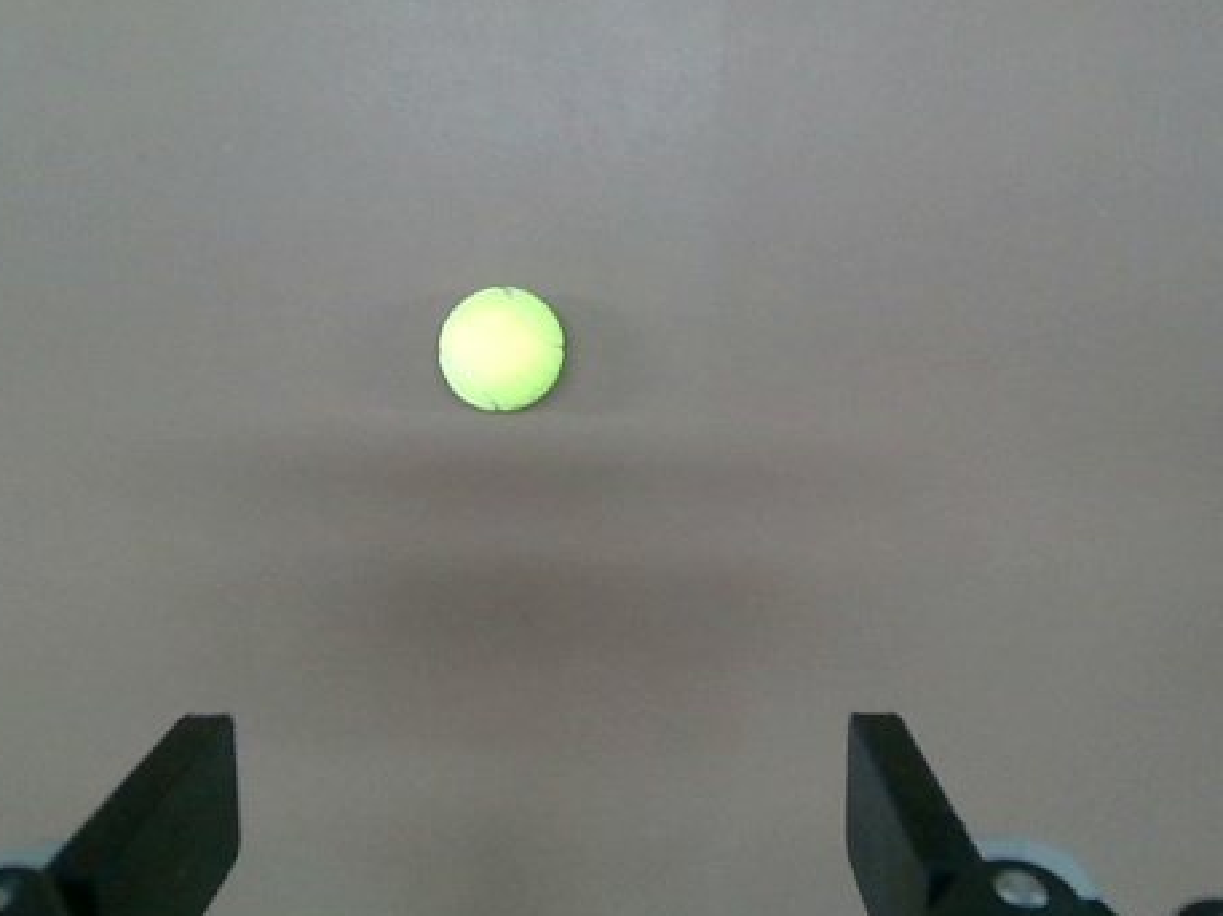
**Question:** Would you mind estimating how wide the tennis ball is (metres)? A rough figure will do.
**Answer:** About 0.06m

